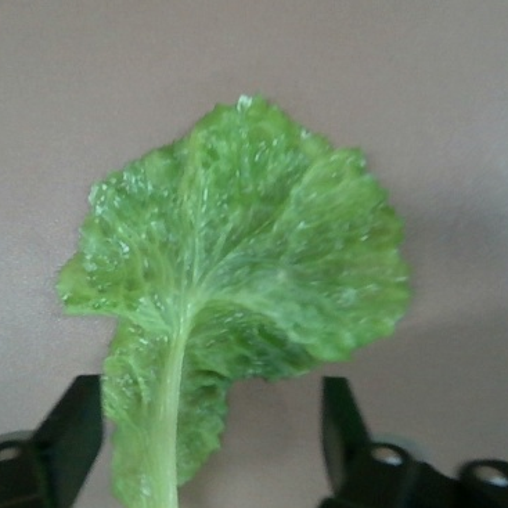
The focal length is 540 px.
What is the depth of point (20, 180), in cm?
22.5
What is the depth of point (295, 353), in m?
0.211
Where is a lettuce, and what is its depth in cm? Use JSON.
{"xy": [241, 266], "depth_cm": 20.2}
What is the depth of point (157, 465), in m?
0.197
